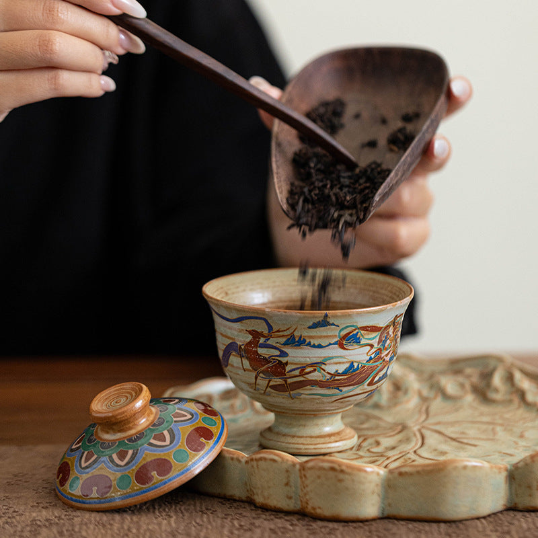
The length of the tea cup pedestal foot is about 47 millimeters.
In real life, the ceramic lid is about 79 millimeters long.
The wooden tea scoop at (x=229, y=82) lies at roughly 487 millimeters from the camera.
